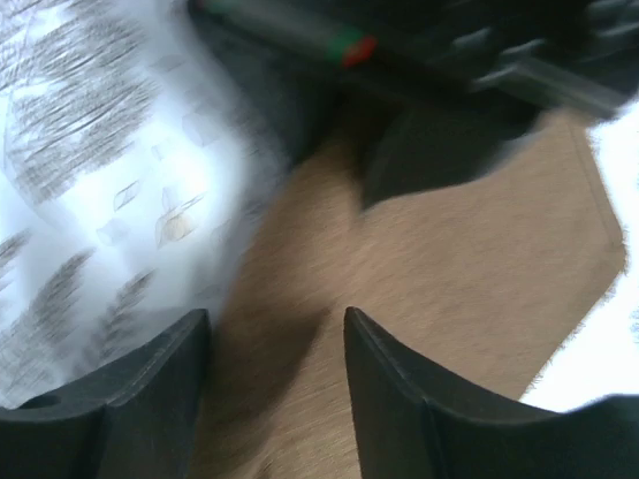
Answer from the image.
Is the target, the cloth at (480,272), left or right of where the fingers are?
right

What's the approach-axis offset to the cloth at (480,272) from the fingertips, in centimeters?
5.1 cm

